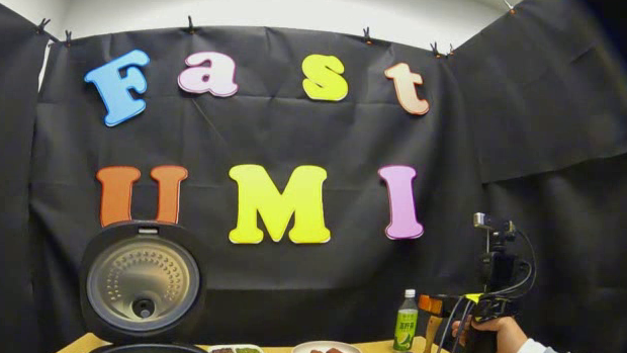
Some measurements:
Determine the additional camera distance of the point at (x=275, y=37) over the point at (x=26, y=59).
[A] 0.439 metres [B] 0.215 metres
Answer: A
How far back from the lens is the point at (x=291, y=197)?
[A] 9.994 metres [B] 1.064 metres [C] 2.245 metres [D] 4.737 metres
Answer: B
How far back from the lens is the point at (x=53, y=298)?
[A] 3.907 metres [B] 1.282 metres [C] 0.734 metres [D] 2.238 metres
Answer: C
